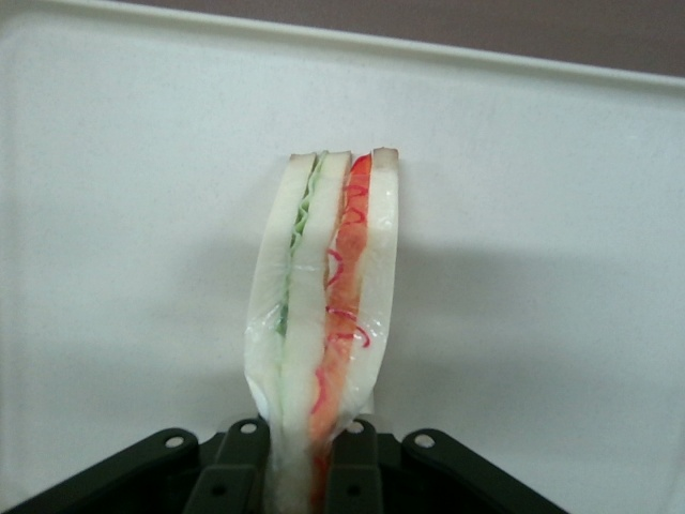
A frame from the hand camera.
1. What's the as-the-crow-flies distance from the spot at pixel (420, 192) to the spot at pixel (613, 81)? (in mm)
distance from the spot at pixel (420, 192) to the spot at pixel (613, 81) is roughly 99 millimetres
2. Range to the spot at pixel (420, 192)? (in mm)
In this image, the depth of the spot at pixel (420, 192) is roughly 194 millimetres.
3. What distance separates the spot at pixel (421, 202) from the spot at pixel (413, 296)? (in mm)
The straight-line distance between the spot at pixel (421, 202) and the spot at pixel (413, 296) is 45 millimetres.
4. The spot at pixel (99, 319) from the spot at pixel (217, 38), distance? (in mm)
A string stretched from the spot at pixel (99, 319) to the spot at pixel (217, 38) would measure 145 millimetres.
